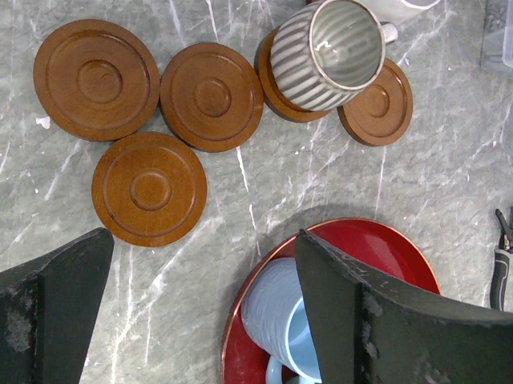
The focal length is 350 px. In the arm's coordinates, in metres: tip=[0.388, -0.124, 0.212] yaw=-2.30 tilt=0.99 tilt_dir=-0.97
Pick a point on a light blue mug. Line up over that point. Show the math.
Light blue mug: pixel (274, 310)
Where the gripper would land: (142, 222)
Gap right in the picture ≈ 0.110 m
Gap up in the picture ≈ -0.076 m
Picture right, in the arm's axes = (cos(yaw), sin(yaw)) = (cos(-2.30), sin(-2.30)) = (-0.666, -0.746)
Picture up, in the arm's axes = (-sin(yaw), cos(yaw)) = (0.746, -0.666)
Move = gap right × picture right + gap up × picture up = 0.110 × (-0.666, -0.746) + (-0.076) × (0.746, -0.666) = (-0.130, -0.031) m
New position = tip + move = (0.388, -0.124) + (-0.130, -0.031) = (0.258, -0.155) m
Distance to move = √((-0.130)² + (-0.031)²) = 0.134 m
Already lined up (within 0.02 m)? 0.134 ≥ 0.02, so no
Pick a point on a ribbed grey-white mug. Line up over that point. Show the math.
Ribbed grey-white mug: pixel (330, 40)
Where the gripper would land: (142, 222)
Gap right in the picture ≈ 0.180 m
Gap up in the picture ≈ 0.187 m
Picture right, in the arm's axes = (cos(yaw), sin(yaw)) = (cos(-2.30), sin(-2.30)) = (-0.666, -0.746)
Picture up, in the arm's axes = (-sin(yaw), cos(yaw)) = (0.746, -0.666)
Move = gap right × picture right + gap up × picture up = 0.180 × (-0.666, -0.746) + 0.187 × (0.746, -0.666) = (0.020, -0.259) m
New position = tip + move = (0.388, -0.124) + (0.020, -0.259) = (0.408, -0.383) m
Distance to move = √(0.020² + (-0.259)²) = 0.260 m
Already lined up (within 0.02 m)? 0.260 ≥ 0.02, so no
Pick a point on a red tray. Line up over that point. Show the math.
Red tray: pixel (364, 238)
Where the gripper would land: (142, 222)
Gap right in the picture ≈ 0.262 m
Gap up in the picture ≈ -0.019 m
Picture right, in the arm's axes = (cos(yaw), sin(yaw)) = (cos(-2.30), sin(-2.30)) = (-0.666, -0.746)
Picture up, in the arm's axes = (-sin(yaw), cos(yaw)) = (0.746, -0.666)
Move = gap right × picture right + gap up × picture up = 0.262 × (-0.666, -0.746) + (-0.019) × (0.746, -0.666) = (-0.189, -0.183) m
New position = tip + move = (0.388, -0.124) + (-0.189, -0.183) = (0.199, -0.307) m
Distance to move = √((-0.189)² + (-0.183)²) = 0.263 m
Already lined up (within 0.02 m)? 0.263 ≥ 0.02, so no
